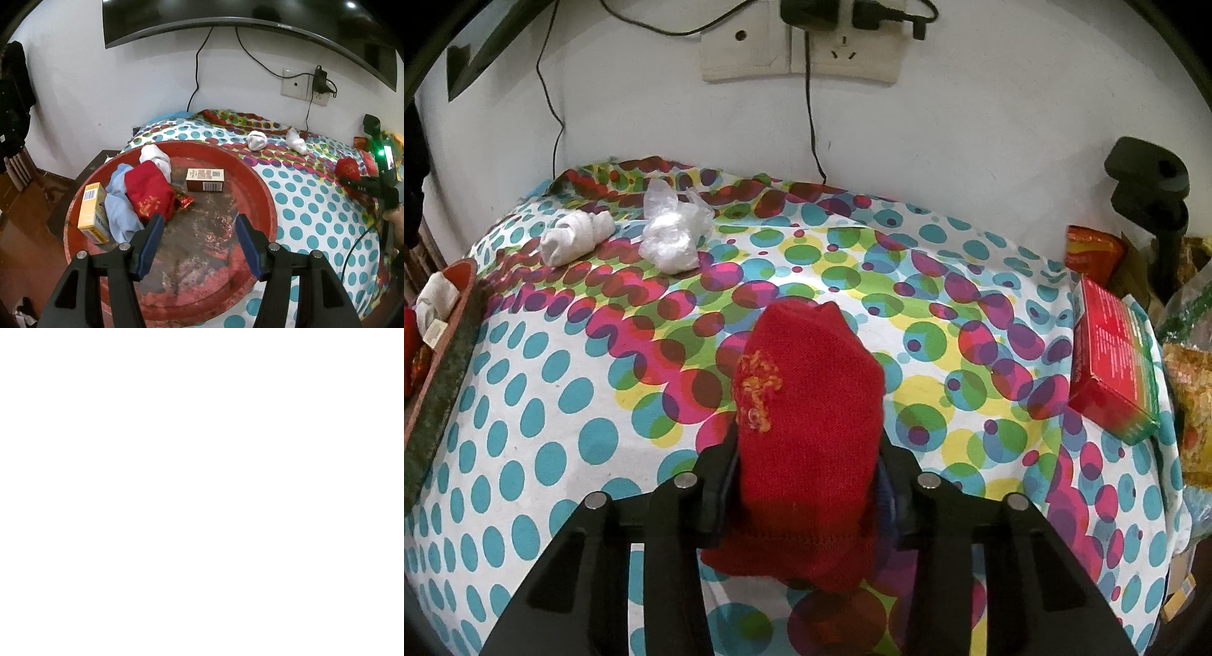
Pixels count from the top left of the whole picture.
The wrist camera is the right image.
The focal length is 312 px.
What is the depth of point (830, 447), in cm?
8.0
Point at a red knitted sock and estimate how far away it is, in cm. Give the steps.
Position in the image: (806, 404)
Endpoints: (737, 431), (879, 455)
Size in pixels = sqrt((879 - 737)^2 + (455 - 431)^2) = 144 px
Actual size: about 4.1 cm
Distance = focal length * actual size / size in pixels = 312 * 4.1 / 144 = 8.9 cm
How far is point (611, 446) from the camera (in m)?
0.12
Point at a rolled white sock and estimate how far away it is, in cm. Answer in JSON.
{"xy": [576, 238], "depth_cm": 19.4}
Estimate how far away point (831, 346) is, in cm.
8.5
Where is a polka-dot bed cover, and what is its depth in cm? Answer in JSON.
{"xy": [556, 404], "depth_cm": 12.8}
